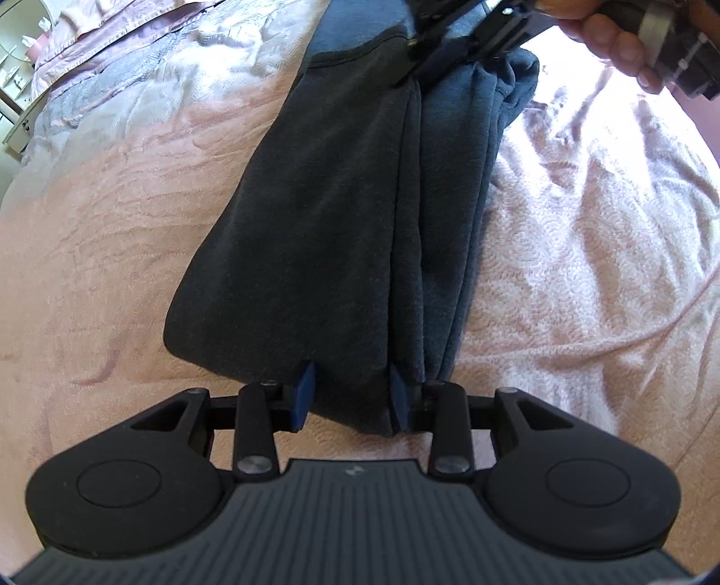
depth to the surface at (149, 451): 5.6cm
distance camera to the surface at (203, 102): 34.2cm
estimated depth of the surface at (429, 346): 15.9cm
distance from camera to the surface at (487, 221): 19.4cm
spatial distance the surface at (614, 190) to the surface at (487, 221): 10.5cm
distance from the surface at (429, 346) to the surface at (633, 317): 13.0cm
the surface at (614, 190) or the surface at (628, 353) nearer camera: The surface at (628, 353)
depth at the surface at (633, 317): 14.8cm
